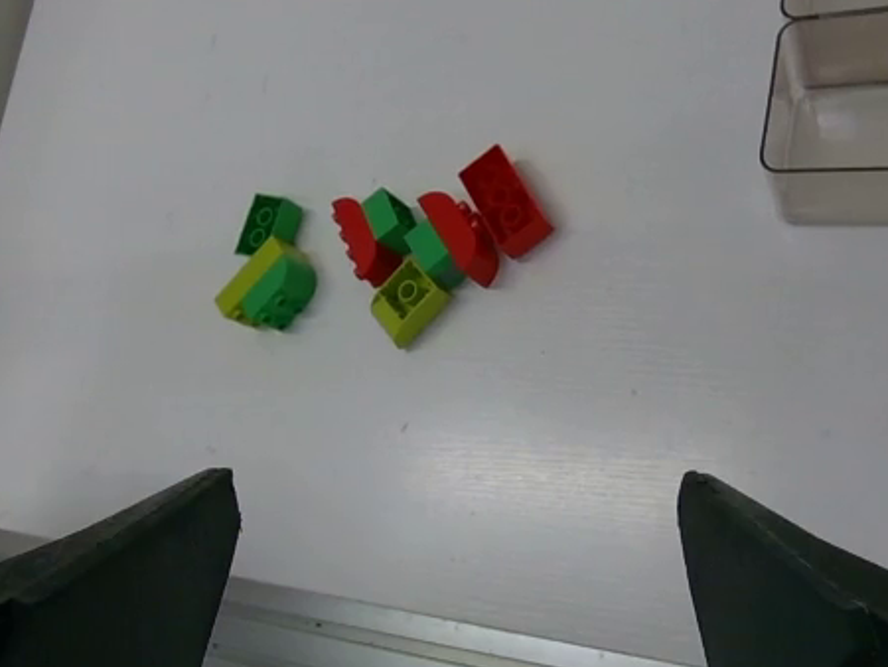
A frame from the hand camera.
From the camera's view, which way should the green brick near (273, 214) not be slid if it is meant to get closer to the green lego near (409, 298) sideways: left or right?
Left.
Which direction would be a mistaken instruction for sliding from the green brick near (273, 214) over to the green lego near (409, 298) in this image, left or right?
Left.
